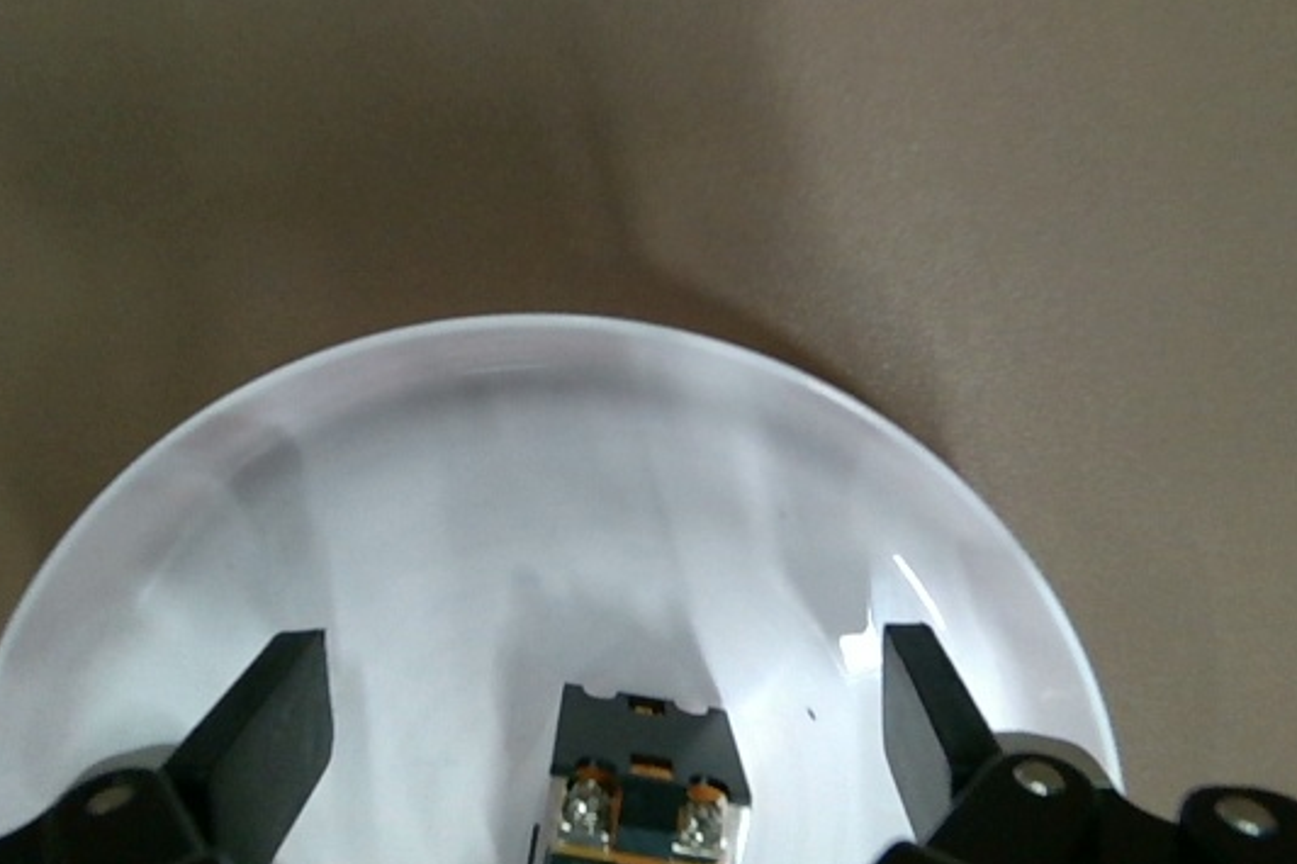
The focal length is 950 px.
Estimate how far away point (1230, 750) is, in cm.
16.7
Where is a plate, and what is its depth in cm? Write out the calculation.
Position in the image: (512, 509)
Edges: (25, 598), (1054, 598)
Size in pixels = 1054 - 25 = 1029 px
True size ≈ 15.9 cm
Distance from the camera = focal length * true size / size in pixels = 950 * 15.9 / 1029 = 14.7 cm
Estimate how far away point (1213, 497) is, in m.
0.161
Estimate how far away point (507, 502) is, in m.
0.152
